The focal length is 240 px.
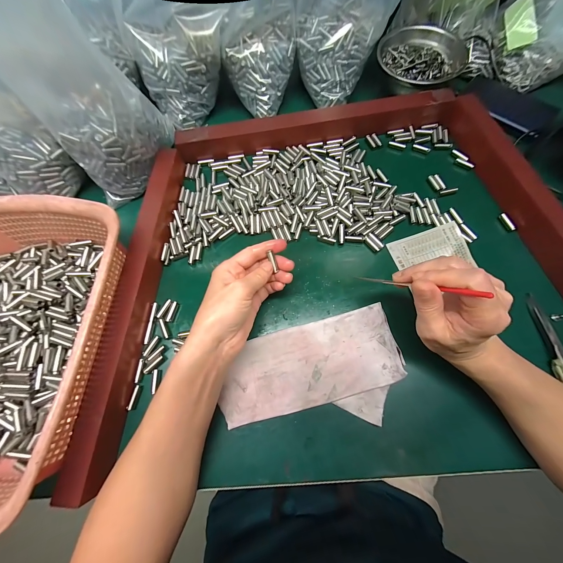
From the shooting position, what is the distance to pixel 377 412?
0.795 feet

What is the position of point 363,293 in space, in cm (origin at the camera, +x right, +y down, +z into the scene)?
(10.0, 1.4, 28.8)

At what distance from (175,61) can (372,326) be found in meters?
0.42

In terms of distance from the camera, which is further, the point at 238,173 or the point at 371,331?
the point at 238,173

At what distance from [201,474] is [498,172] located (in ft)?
1.61

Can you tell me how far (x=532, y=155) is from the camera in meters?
0.33

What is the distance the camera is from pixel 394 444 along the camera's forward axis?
0.23m

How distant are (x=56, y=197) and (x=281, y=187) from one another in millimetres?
259

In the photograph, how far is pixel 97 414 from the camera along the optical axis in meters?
0.22

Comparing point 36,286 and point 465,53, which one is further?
point 465,53

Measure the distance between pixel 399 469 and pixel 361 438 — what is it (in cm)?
4.1

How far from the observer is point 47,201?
0.26 m

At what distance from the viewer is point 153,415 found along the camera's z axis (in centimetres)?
19.8

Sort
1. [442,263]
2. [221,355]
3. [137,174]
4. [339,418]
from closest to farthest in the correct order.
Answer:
[442,263]
[221,355]
[339,418]
[137,174]

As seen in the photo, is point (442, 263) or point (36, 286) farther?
point (36, 286)

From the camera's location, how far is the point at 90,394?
0.756ft

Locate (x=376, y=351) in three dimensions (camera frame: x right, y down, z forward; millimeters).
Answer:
(105, 77, 263)

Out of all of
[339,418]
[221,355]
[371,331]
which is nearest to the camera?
[221,355]

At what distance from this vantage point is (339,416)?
0.25m

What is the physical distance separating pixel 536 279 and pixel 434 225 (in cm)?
13.4

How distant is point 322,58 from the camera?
1.091ft

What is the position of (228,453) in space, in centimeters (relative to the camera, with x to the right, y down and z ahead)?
(-5.3, 17.2, 23.9)

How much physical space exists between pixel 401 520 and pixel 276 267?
325 mm
